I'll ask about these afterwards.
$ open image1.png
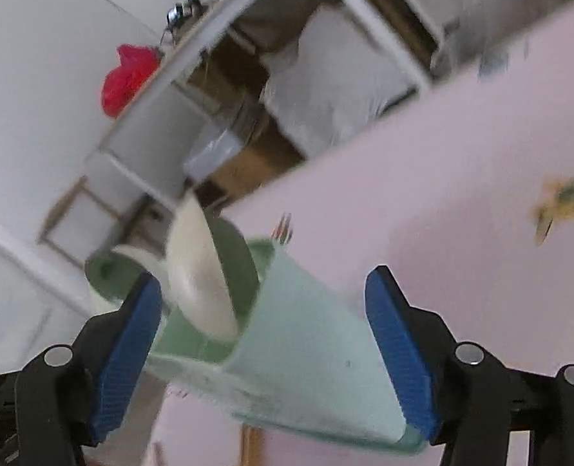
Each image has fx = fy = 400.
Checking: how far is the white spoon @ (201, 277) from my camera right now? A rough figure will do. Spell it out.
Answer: Thirteen centimetres.
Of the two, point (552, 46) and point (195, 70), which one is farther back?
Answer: Point (195, 70).
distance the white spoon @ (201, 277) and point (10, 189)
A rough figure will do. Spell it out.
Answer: One hundred ninety-two centimetres.
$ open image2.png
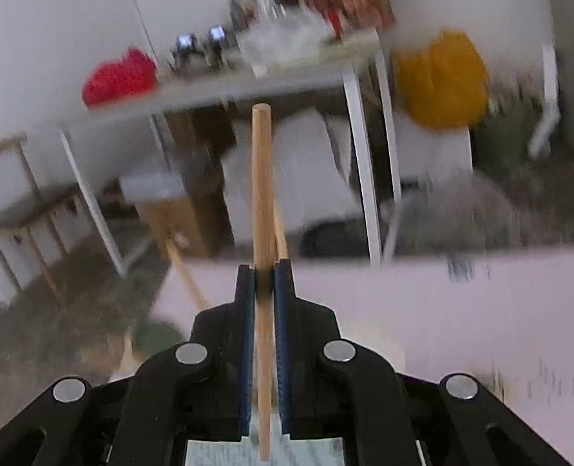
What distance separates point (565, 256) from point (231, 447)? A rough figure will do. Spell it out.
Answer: Forty-nine centimetres.
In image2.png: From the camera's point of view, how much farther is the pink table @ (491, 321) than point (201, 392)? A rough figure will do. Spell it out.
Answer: Thirty-four centimetres.
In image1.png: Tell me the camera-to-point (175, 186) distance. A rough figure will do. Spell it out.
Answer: Two hundred sixteen centimetres.
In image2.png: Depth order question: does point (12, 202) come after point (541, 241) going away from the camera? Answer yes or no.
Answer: Yes.
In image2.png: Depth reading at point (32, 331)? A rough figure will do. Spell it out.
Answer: One hundred thirty-three centimetres.
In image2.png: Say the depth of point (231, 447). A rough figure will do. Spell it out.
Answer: Twenty-seven centimetres.
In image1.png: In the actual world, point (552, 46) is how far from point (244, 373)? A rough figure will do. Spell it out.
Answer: Thirty-six centimetres.
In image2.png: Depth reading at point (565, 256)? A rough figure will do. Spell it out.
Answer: Forty-six centimetres.
